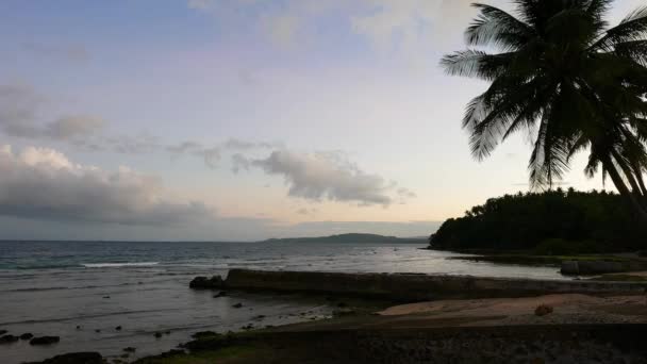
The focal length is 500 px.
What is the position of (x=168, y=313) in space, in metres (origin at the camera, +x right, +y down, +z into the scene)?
(-6.23, 5.29, 20.00)

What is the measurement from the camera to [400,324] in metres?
11.3

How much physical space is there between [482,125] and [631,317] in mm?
7094

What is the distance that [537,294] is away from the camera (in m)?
18.6

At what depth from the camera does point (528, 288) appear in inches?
746

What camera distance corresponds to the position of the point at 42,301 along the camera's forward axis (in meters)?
24.3

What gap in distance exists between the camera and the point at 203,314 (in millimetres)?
19500

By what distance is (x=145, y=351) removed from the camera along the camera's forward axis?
12.4 m

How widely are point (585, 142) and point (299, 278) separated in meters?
16.3

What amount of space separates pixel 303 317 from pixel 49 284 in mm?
23758

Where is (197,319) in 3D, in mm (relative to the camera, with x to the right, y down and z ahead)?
(-4608, 5035, 18156)

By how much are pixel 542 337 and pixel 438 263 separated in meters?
51.3

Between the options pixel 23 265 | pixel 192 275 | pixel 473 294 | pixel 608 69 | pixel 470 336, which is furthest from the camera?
pixel 23 265

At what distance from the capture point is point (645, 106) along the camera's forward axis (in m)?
12.2

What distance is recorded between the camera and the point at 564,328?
9.25 meters

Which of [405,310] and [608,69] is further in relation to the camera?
[405,310]

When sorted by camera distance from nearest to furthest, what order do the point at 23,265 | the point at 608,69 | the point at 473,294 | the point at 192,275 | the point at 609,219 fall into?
the point at 608,69 → the point at 473,294 → the point at 192,275 → the point at 23,265 → the point at 609,219

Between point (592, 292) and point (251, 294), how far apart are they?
15.9 metres

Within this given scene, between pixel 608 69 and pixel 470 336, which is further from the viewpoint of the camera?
pixel 608 69

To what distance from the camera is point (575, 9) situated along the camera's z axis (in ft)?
40.4

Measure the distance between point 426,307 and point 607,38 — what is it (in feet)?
32.6

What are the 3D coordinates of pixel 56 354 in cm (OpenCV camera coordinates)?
(-655, 425, 1221)

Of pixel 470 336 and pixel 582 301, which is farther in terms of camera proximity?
pixel 582 301
